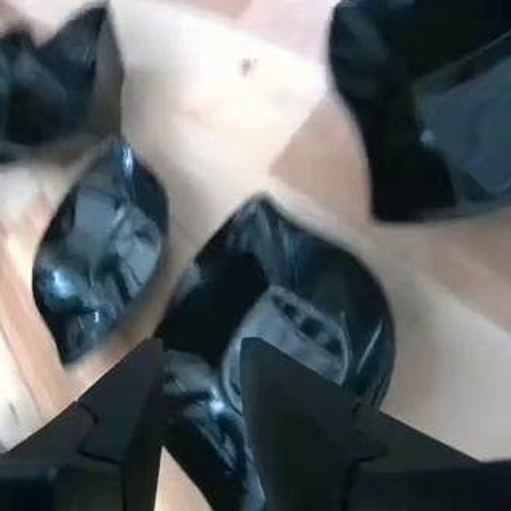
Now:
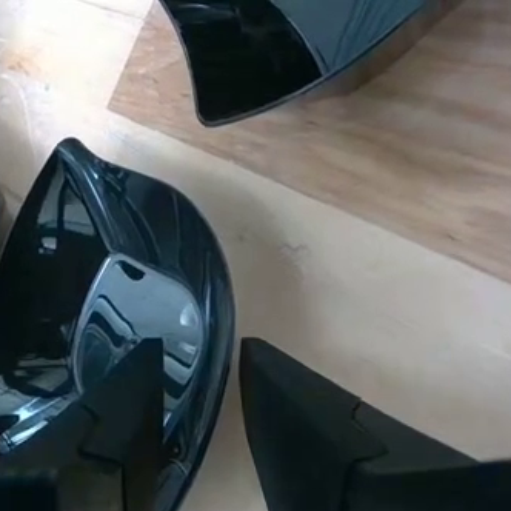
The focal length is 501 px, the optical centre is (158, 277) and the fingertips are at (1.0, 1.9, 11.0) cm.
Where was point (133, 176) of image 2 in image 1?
[308, 237]
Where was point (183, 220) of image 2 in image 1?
[354, 281]
